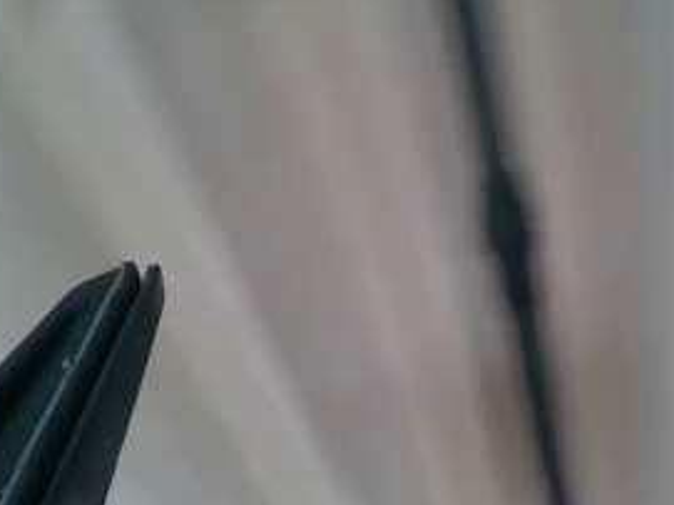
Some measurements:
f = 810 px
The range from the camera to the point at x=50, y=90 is 63.3 cm.
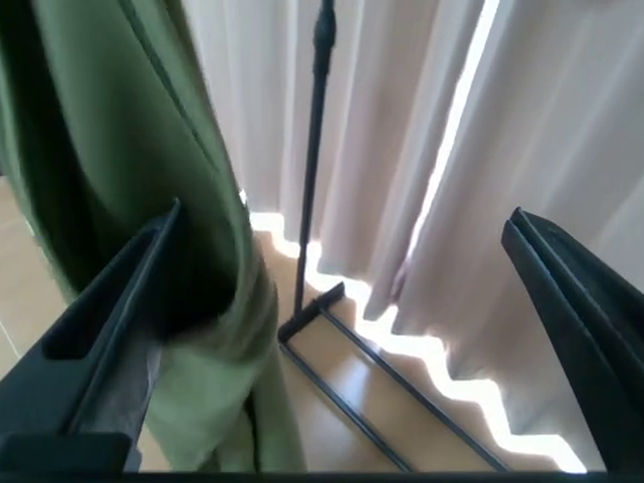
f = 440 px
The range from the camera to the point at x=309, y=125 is 98.0 cm.
